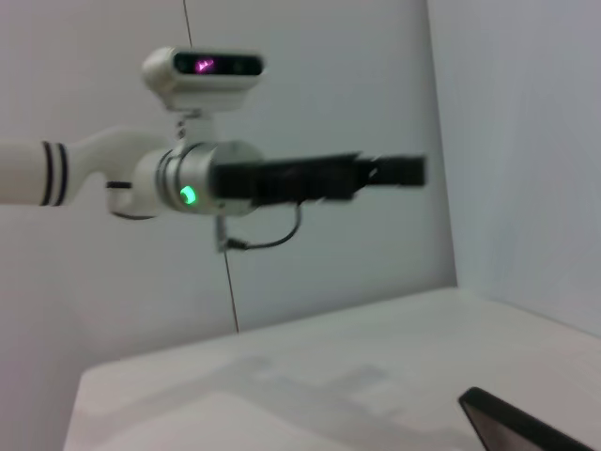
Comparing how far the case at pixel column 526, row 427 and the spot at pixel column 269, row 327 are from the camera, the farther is the spot at pixel column 269, row 327.
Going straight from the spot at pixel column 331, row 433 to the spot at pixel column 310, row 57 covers 54.1 cm.
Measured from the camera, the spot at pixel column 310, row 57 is 84.6 cm away.
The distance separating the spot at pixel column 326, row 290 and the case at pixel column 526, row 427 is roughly 56.9 cm.
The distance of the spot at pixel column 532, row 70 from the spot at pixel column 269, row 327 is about 51.2 cm.
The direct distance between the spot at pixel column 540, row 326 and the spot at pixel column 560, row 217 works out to 15.1 cm.
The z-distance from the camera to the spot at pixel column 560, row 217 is 70.8 cm.
